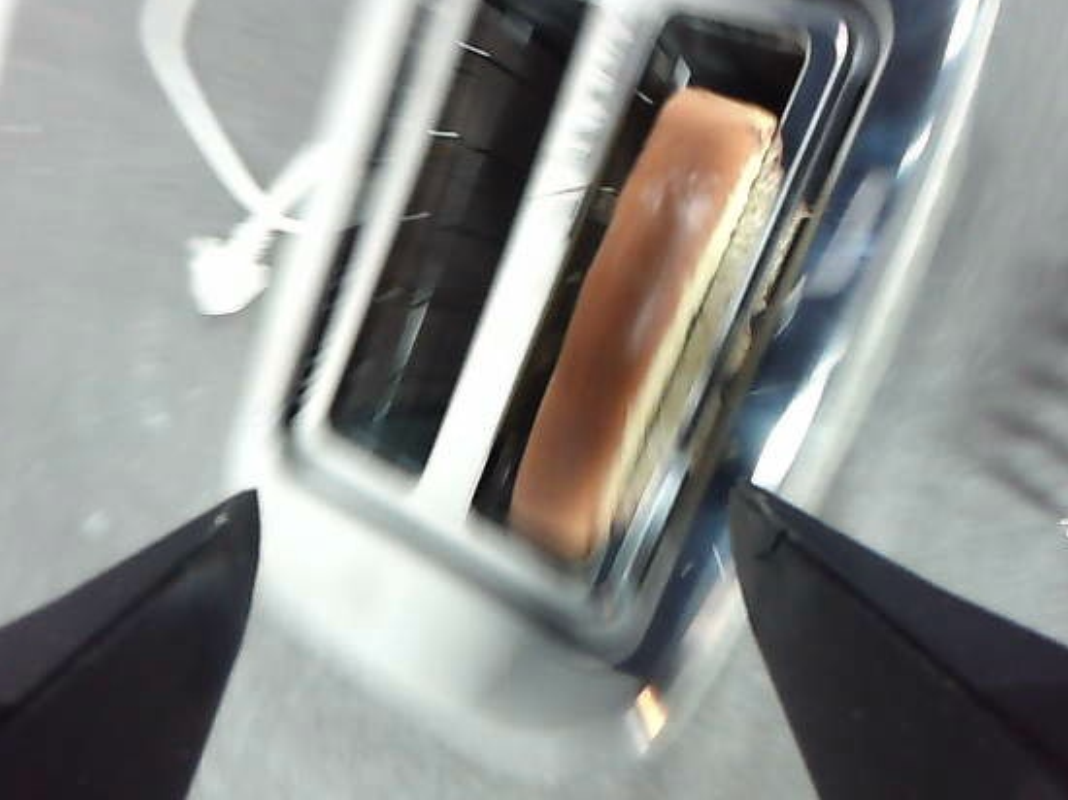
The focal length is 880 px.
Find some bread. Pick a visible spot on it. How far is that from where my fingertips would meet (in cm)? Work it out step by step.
Where the fingertips would meet: pixel (495, 513), depth ≈ 13.3 cm
Bread: pixel (700, 193), depth ≈ 18.1 cm
Ahead = object depth - fingertip depth = 18.1 - 13.3 = 4.8 cm
Right of the fingertips ≈ 4.2 cm
Down from the fingertips ≈ -5.6 cm
Straight-line distance = √(ahead² + right² + down²) = √(4.8² + 4.2² + (-5.6)²) = 8.5 cm
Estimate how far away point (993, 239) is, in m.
0.345
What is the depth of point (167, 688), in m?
0.099
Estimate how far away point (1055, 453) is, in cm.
33.3
